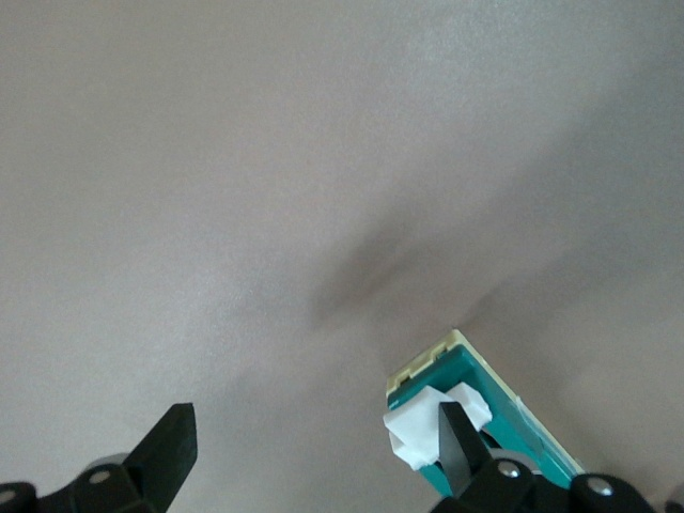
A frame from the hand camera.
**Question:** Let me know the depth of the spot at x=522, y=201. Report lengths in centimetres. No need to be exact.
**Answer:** About 18cm.

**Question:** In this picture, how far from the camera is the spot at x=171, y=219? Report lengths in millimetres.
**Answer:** It's roughly 207mm from the lens.

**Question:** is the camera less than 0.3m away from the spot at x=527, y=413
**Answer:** Yes.

